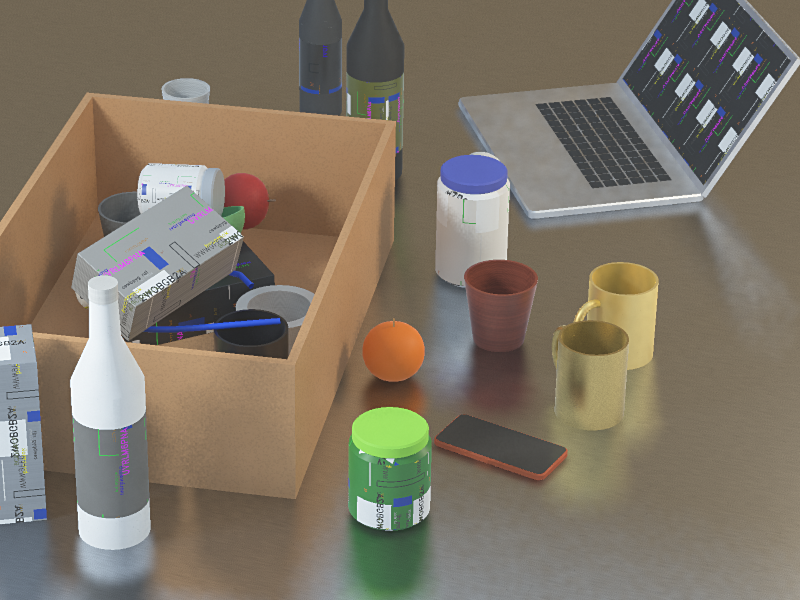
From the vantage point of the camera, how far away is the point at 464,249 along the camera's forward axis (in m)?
3.169

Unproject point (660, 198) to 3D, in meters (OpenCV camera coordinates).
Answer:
(0.343, -0.134, 3.394)

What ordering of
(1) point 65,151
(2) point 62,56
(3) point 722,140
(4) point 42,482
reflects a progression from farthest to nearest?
(2) point 62,56 > (3) point 722,140 > (1) point 65,151 > (4) point 42,482

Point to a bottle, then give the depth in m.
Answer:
(109,430), 2.633 m

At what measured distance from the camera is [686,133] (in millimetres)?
3494

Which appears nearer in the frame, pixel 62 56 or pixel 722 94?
pixel 722 94

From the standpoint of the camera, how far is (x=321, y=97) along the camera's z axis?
3.592 m

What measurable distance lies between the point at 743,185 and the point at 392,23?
0.524 m

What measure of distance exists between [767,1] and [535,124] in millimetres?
608

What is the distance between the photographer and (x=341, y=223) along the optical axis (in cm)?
329.6

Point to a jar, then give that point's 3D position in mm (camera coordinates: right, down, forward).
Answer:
(389, 469), at (-11, 178, 2698)

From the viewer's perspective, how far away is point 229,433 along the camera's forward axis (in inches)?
108.91

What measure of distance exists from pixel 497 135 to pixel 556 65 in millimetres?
277

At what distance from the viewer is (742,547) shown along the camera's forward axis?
2728 mm

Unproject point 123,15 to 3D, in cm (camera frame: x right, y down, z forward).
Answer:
(-42.0, -43.2, 391.4)

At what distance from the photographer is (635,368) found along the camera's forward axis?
3.041 meters

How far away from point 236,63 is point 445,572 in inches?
50.78

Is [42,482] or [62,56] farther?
[62,56]

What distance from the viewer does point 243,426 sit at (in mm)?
2759
